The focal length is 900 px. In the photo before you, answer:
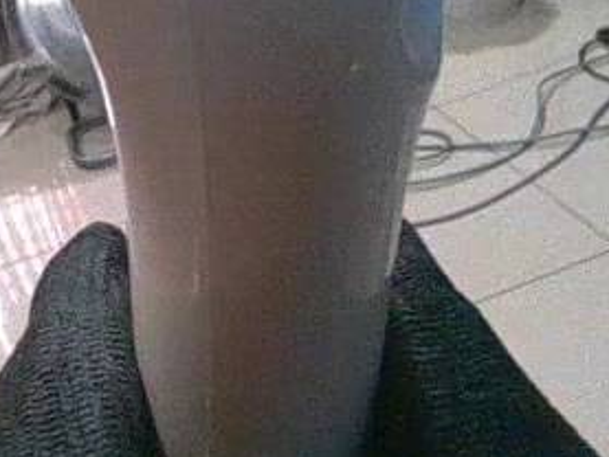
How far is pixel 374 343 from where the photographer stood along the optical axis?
0.068m

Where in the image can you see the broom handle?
(256,115)

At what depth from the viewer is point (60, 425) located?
0.060m

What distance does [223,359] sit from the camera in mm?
61

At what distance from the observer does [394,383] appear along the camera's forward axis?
0.238 feet

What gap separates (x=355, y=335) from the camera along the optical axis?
6.5 centimetres

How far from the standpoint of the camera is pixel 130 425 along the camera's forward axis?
6.3 centimetres
